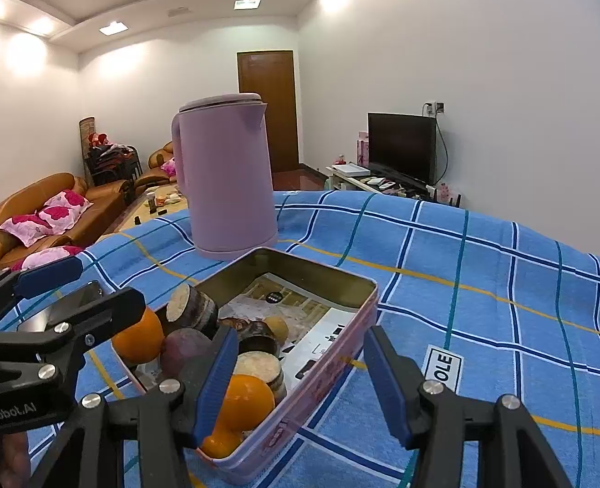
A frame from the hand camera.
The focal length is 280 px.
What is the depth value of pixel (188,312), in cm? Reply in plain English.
The range from the camera to pixel (188,312) is 20.9 centimetres.
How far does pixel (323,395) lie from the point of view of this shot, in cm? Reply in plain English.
Along the camera's viewing axis, pixel (323,395) is 18.8 centimetres out.
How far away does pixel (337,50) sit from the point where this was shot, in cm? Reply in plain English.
In camera coordinates, pixel (337,50) has a depth of 261.2 centimetres.
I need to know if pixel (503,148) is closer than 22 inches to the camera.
no
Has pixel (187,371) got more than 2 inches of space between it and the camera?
yes
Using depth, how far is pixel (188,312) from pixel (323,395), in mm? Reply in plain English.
Between pixel (188,312) and pixel (323,395), the distance is 125 millimetres.
